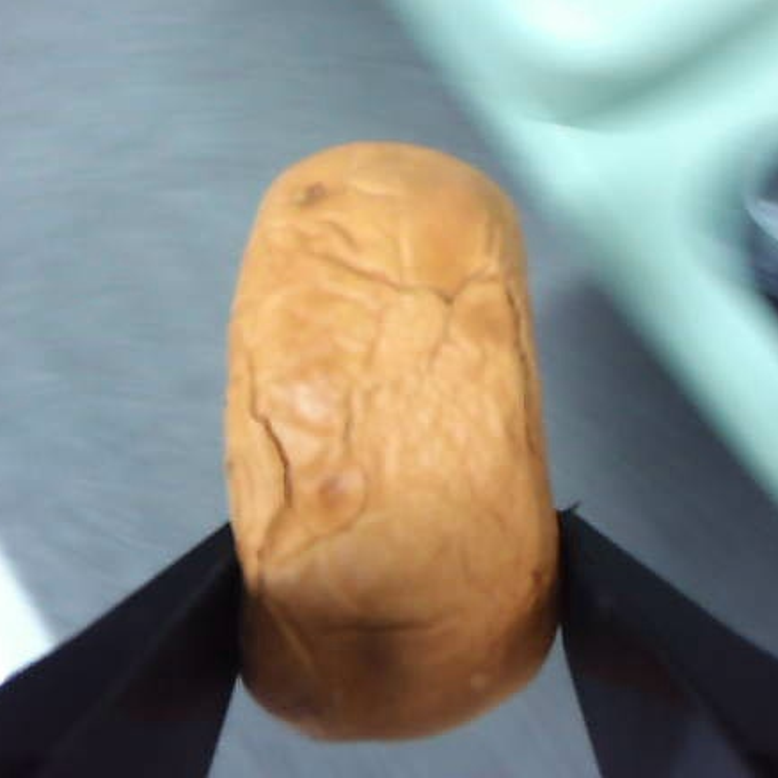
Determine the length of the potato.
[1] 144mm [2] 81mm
2
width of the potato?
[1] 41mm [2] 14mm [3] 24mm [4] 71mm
1
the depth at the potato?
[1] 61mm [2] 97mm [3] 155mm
2
